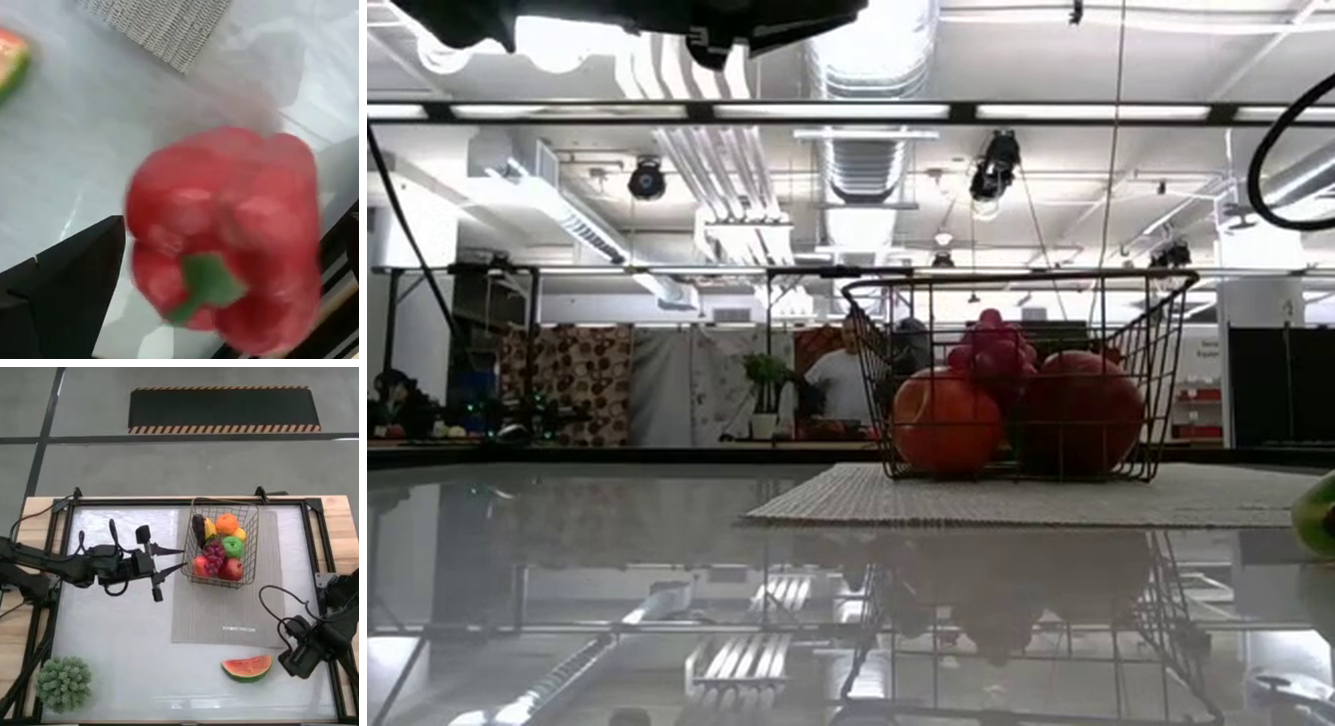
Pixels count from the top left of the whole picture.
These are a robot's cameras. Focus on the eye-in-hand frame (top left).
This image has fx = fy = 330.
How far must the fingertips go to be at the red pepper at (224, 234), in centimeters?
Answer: 1.4 cm
